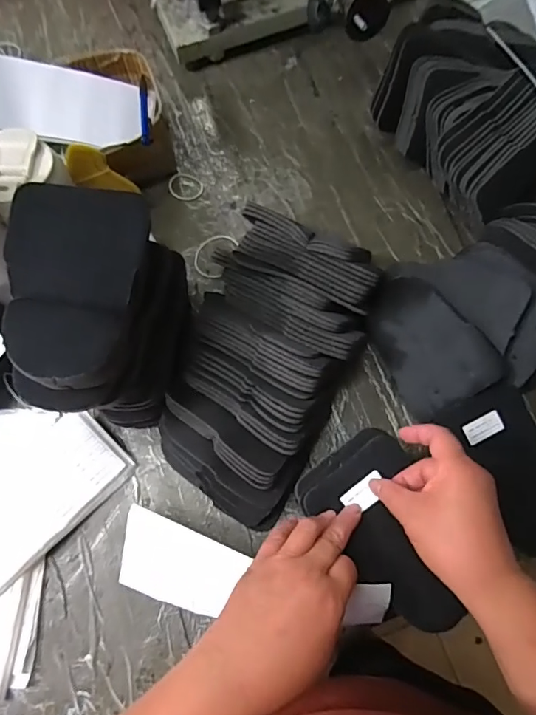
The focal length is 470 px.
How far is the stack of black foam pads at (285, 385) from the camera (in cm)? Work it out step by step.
Endpoints: (342, 240), (227, 515)
Physical size ≈ 30.6 cm
Size in the image = √((342 − 227)² + (515 − 240)²) = 298 px
Depth = focal length × physical size / size in the image = 470 × 30.6 / 298 = 48.3 cm
